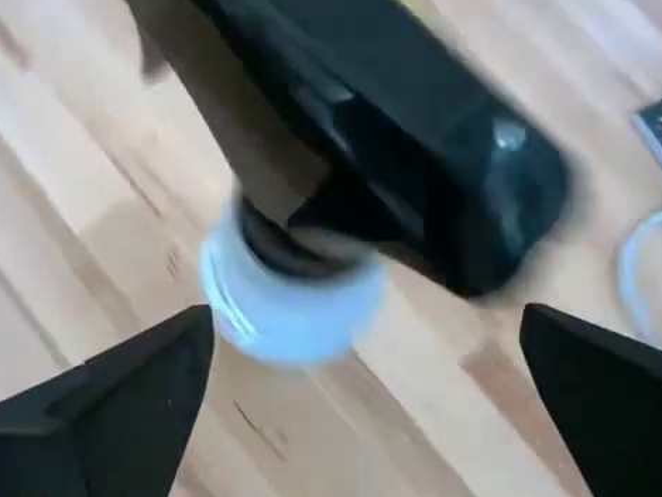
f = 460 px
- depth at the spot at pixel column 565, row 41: 36.2 centimetres
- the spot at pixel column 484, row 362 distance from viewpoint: 29.7 centimetres
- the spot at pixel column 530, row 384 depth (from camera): 29.8 centimetres
